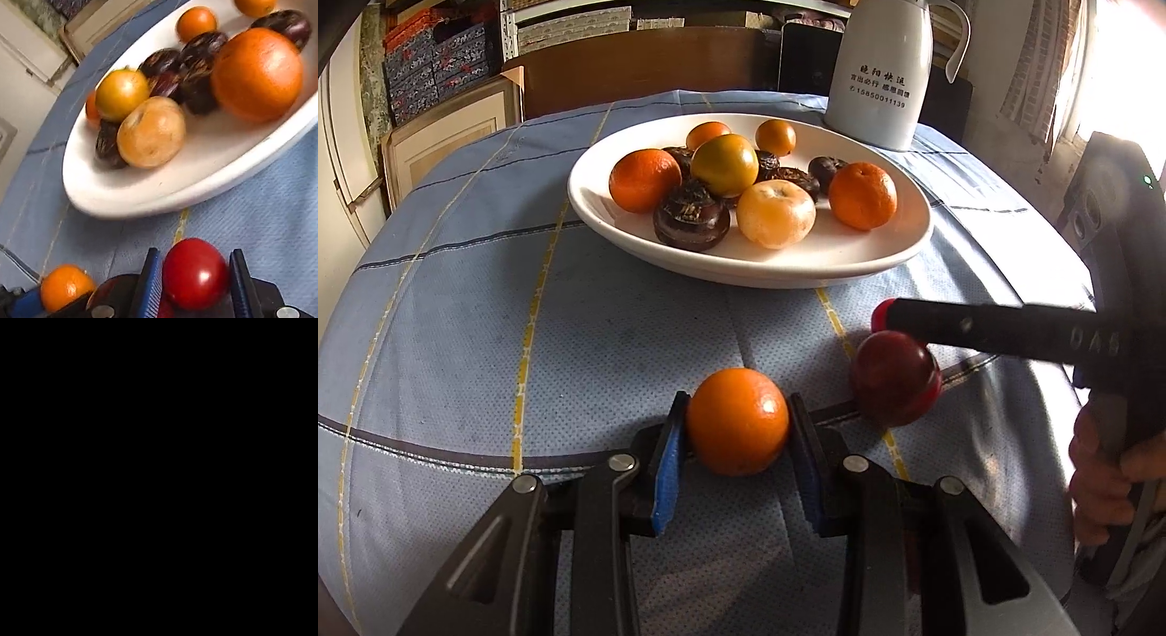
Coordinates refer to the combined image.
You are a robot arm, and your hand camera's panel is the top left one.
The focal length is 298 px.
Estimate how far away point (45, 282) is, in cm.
16.1
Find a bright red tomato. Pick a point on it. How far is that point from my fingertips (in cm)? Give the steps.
Where the fingertips would meet: pixel (199, 265), depth ≈ 12.9 cm
Bright red tomato: pixel (195, 274), depth ≈ 11.2 cm
Forward = object depth − fingertip depth = 11.2 − 12.9 = -1.7 cm
Right of the fingertips ≈ -0.2 cm
Down from the fingertips ≈ -0.1 cm
Straight-line distance = √(forward² + right² + down²) = √((-1.7)² + (-0.2)² + (-0.1)²) = 1.7 cm
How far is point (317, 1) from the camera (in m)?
0.172
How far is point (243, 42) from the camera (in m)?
0.125
